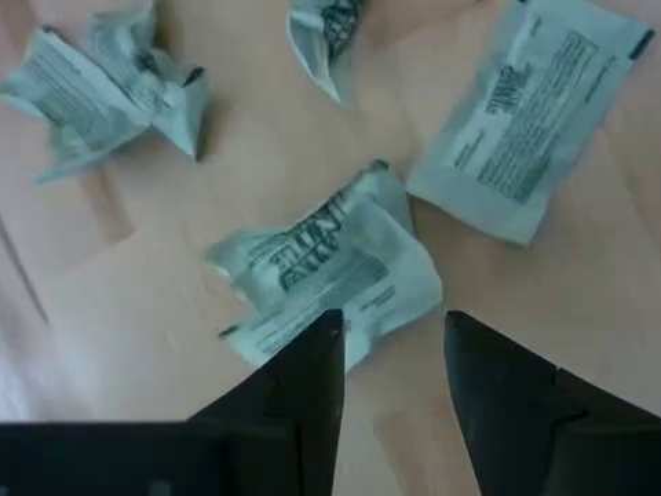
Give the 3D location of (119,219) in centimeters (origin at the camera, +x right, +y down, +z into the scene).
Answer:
(-6.5, -0.9, 14.1)

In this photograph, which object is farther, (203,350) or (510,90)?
(203,350)

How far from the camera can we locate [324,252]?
0.388 feet

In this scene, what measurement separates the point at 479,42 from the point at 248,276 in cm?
8.7

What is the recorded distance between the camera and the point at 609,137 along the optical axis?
106 mm

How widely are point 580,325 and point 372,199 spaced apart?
0.06 meters

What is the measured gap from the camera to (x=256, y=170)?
0.424 feet

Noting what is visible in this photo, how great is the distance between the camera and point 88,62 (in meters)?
0.14

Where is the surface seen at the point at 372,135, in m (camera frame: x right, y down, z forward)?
(0.012, -0.030, 0.120)

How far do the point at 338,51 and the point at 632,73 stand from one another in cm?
7.3

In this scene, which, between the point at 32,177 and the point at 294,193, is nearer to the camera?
the point at 294,193

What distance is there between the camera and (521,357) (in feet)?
0.25

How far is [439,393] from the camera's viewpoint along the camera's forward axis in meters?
0.12

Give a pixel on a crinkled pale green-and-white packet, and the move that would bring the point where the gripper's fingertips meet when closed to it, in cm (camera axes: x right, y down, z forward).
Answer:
(328, 276), offset (-1.7, -1.3, 1.0)

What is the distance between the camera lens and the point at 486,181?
0.11 m

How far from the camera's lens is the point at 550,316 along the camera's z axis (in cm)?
11.3

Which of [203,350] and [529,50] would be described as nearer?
[529,50]
